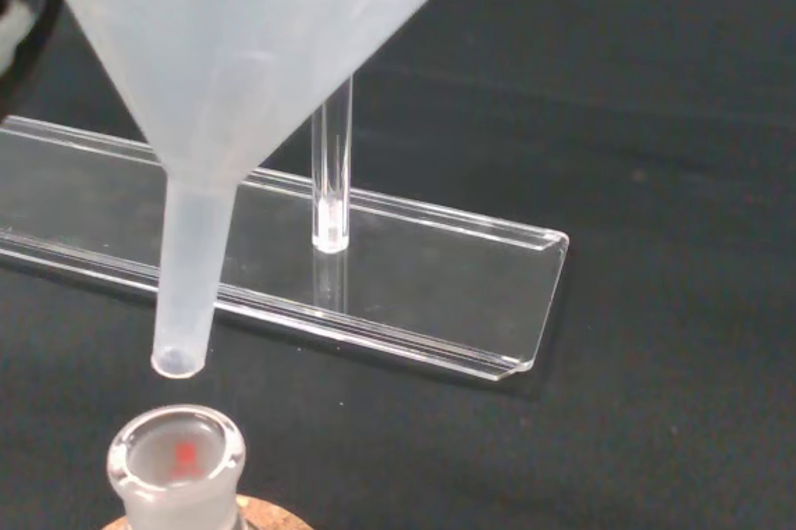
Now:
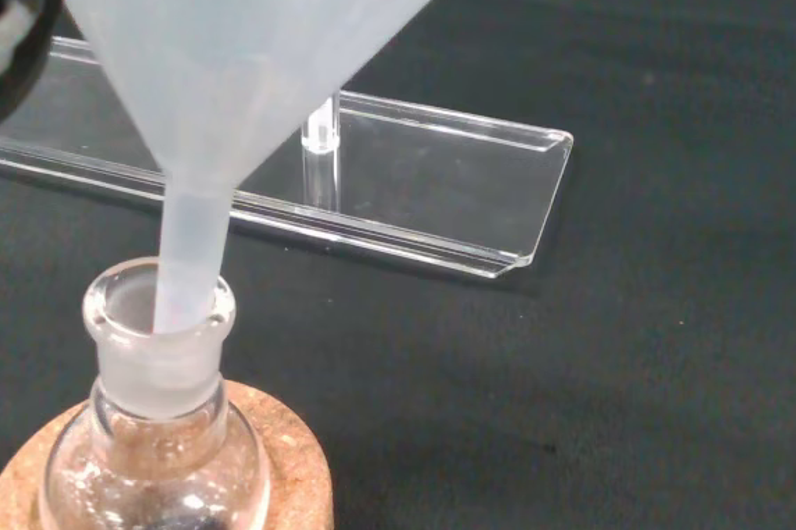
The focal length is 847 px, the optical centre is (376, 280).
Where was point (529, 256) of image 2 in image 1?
[530, 361]
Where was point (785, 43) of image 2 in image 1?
[768, 141]
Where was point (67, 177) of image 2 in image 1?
[86, 273]
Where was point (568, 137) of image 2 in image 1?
[564, 237]
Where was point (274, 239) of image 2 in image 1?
[287, 339]
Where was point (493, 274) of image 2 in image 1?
[495, 377]
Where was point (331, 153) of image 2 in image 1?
[341, 253]
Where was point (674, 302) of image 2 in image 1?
[667, 408]
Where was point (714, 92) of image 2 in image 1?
[701, 191]
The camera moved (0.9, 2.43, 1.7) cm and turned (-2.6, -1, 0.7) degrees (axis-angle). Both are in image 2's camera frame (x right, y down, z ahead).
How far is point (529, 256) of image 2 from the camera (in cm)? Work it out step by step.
Match in image 1: (530, 361)
Lens distortion: small
Corrected for the turn = (530, 361) rotated by (2.6, 1, -0.7) degrees = (546, 321)
Parallax in y = 321 − 256 = 65 px
Pixels from centre = 321 − 280 = 41 px
Depth = (focal length × move down − pixels from centre × move ahead) / parallax = (847 × 2.43 − 41 × 1.7) / 65 = (2058.21 − 69.7) / 65 = 1988.51 / 65 = 30.6 cm
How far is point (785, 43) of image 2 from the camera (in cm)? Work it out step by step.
Match in image 1: (768, 141)
Lens distortion: small
Corrected for the turn = (768, 141) rotated by (2.6, 1, -0.7) degrees = (788, 95)
Parallax in y = 95 − 43 = 52 px
Pixels from centre = 95 − 280 = -185 px
Depth = (focal length × move down − pixels from centre × move ahead) / parallax = (847 × 2.43 − (-185) × 1.7) / 52 = (2058.21 − (-314.5)) / 52 = 2372.71 / 52 = 45.6 cm
